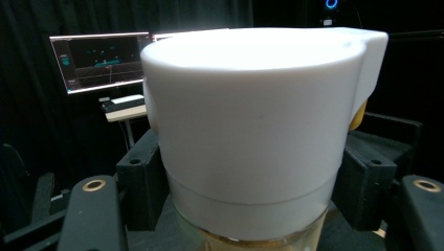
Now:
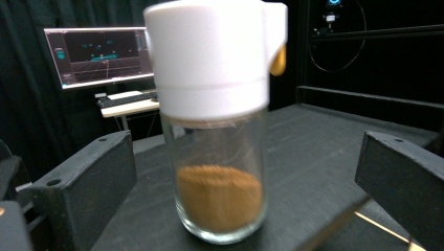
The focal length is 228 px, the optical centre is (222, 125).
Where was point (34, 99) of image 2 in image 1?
[40, 104]
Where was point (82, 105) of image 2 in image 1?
[86, 108]
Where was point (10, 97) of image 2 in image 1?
[18, 103]
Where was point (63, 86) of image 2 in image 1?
[68, 91]
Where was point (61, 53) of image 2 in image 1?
[66, 60]
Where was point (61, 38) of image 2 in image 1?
[65, 45]
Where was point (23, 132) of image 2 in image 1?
[30, 136]
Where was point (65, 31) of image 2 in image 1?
[69, 39]
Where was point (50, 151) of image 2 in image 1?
[56, 154]
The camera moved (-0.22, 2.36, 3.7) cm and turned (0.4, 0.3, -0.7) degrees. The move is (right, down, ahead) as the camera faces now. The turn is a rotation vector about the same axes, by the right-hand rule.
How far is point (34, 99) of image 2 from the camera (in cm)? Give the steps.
Same point in image 1: (40, 104)
Lens distortion: small
Without the rotation = (40, 104) rotated by (-0.4, -0.3, 0.7) degrees = (38, 103)
Disparity in x = 38 - 34 = 4 px, too small to triangulate
Estimated depth: about 141.5 cm
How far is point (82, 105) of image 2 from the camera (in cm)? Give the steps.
Same point in image 1: (86, 108)
Lens distortion: small
Without the rotation = (86, 108) rotated by (-0.4, -0.3, 0.7) degrees = (85, 108)
Disparity in x = 85 - 82 = 3 px, too small to triangulate
Estimated depth: about 154.0 cm
